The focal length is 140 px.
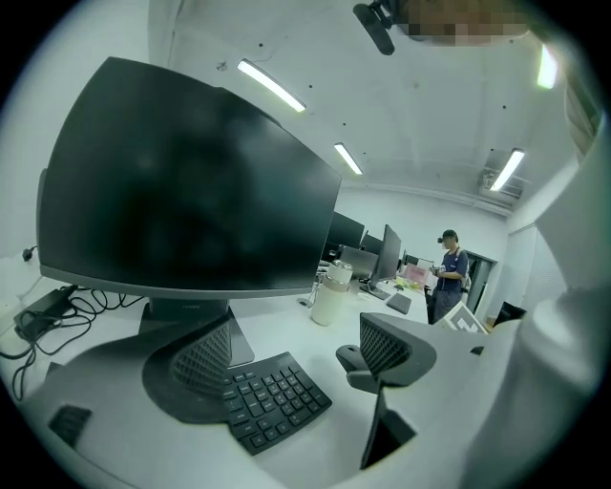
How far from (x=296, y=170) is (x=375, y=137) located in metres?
3.434

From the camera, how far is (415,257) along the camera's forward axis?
9.577 ft

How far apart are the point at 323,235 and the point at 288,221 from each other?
11.2 centimetres

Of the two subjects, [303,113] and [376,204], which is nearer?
[303,113]

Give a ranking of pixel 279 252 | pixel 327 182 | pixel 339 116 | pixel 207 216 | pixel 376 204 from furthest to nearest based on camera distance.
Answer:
pixel 376 204 > pixel 339 116 > pixel 327 182 > pixel 279 252 > pixel 207 216

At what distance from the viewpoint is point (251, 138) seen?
0.188 metres

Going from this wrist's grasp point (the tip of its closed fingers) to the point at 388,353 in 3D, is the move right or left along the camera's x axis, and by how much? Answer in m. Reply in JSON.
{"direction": "right", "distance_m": 0.036}

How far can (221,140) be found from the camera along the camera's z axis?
0.160m

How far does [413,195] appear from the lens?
3.146 m

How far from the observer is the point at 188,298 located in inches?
7.04

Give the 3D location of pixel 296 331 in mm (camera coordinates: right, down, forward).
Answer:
(-21, 236, 361)

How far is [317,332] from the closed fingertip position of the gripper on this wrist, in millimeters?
339

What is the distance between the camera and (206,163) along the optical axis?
6.23 inches

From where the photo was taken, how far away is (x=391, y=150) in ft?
8.695

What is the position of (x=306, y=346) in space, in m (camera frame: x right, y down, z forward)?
(0.007, 0.248, 0.315)

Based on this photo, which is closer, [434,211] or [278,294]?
[278,294]

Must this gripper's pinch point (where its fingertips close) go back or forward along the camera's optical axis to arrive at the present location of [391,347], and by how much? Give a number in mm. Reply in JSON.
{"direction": "back", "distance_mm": 52}

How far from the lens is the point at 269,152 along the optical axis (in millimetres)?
214

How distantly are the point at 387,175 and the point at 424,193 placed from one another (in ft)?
4.205

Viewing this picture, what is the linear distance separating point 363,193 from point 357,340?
444.2 cm

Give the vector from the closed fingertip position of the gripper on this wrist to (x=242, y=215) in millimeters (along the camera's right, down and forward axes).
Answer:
(-103, -101, 103)

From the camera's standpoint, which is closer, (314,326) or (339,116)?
(314,326)

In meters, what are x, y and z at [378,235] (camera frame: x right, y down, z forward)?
(2.001, -0.280, 3.627)

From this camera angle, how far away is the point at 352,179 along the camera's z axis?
429.6 centimetres

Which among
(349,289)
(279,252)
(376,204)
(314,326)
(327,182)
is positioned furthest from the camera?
(376,204)

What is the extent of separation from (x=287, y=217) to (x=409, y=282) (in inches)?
71.00

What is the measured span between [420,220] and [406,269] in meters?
2.165
